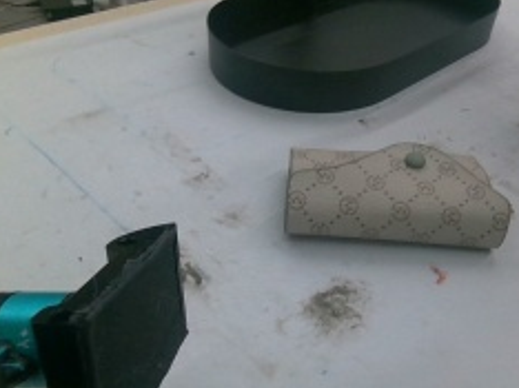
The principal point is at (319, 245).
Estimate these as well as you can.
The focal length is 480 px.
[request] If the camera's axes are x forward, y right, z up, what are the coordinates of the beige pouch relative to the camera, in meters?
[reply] [0.229, 0.043, 0.024]
